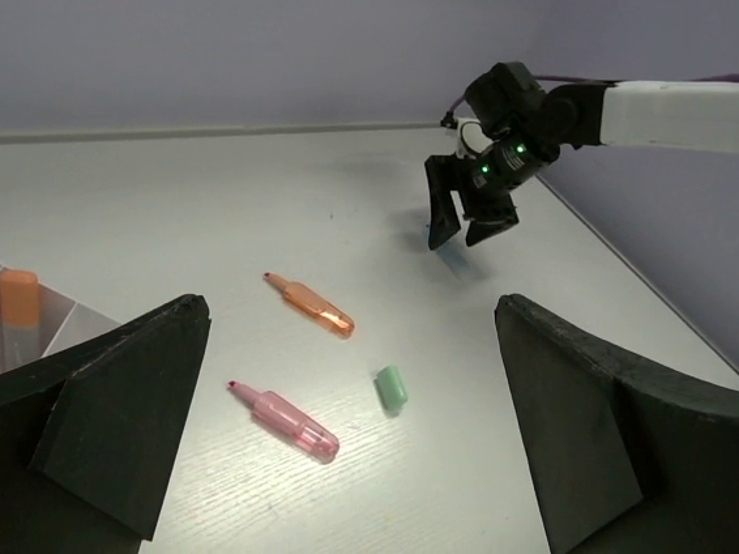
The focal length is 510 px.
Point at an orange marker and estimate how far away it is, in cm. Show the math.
Location: (295, 293)
Endpoints: (266, 273), (351, 332)
Size in the image = sqrt((351 - 266)^2 + (332 - 273)^2) = 103 px
Real size ≈ 11.7 cm
Distance = focal length * real size / size in the image = 510 * 11.7 / 103 = 57.9 cm
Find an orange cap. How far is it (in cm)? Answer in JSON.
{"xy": [17, 285], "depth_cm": 35.2}
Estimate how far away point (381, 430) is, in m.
0.49
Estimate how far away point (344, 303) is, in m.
0.59
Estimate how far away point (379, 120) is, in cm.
95.4
